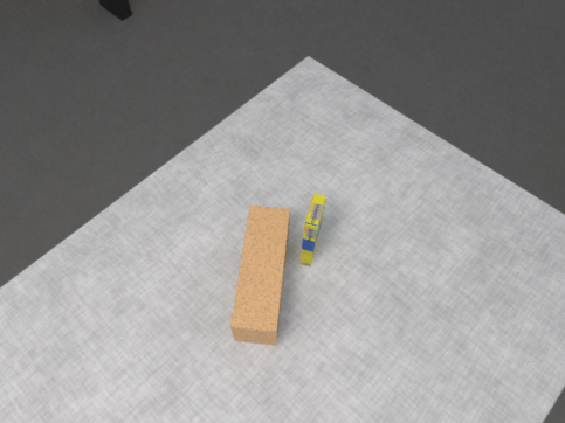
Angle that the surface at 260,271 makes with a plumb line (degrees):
90
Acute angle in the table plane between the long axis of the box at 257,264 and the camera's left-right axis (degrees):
84
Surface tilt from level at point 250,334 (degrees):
90
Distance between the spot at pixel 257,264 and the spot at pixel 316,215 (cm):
10
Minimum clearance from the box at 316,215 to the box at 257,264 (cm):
2
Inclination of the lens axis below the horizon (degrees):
58
